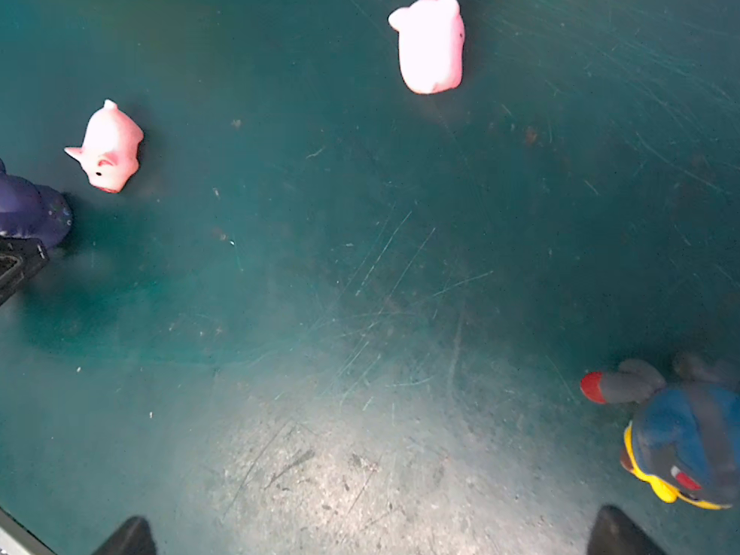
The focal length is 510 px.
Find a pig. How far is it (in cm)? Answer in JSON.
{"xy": [106, 153], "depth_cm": 30.3}
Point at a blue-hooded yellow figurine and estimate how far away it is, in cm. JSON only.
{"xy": [698, 427], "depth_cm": 14.8}
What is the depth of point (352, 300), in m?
0.258
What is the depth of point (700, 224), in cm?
20.8
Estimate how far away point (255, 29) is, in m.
0.308
